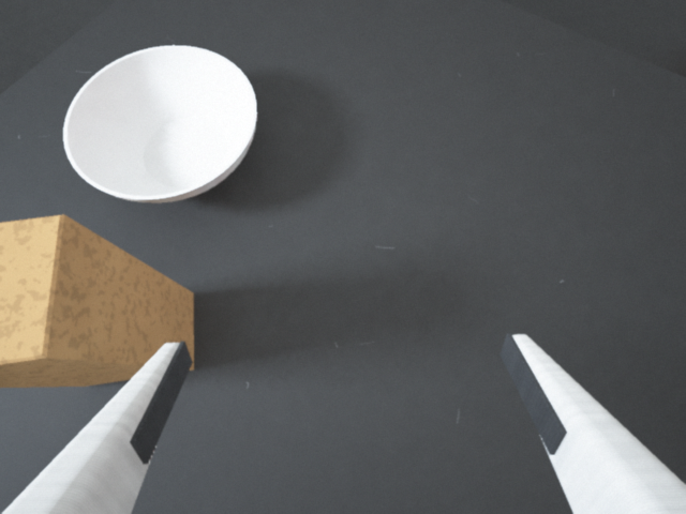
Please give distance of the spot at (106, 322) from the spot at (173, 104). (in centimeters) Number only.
17.8

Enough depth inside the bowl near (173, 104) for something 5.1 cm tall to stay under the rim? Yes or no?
No

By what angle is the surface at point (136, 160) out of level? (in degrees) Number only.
39

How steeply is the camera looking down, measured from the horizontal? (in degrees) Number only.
71

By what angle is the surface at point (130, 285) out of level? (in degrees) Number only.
90

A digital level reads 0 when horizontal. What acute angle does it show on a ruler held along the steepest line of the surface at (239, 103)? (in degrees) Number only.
53

